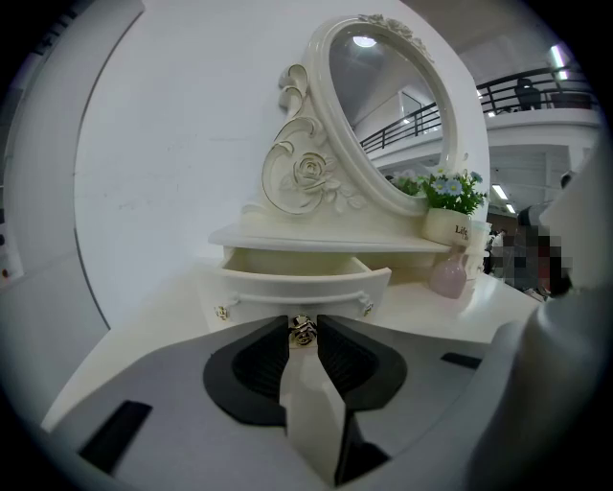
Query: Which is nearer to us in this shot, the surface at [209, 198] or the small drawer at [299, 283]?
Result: the small drawer at [299, 283]
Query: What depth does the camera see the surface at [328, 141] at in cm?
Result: 22.8 cm
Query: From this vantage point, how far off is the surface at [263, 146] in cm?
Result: 23.2 cm
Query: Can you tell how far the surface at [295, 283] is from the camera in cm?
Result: 9.9 cm
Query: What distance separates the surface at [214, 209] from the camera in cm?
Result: 25.1 cm
